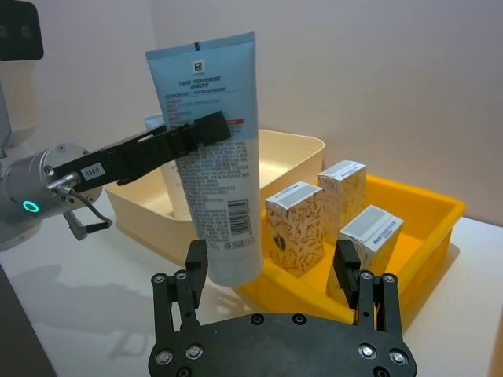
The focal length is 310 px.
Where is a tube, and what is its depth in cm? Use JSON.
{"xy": [201, 78], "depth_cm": 19.6}
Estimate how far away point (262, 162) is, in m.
0.688
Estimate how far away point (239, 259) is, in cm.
24.1
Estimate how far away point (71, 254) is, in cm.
45.2
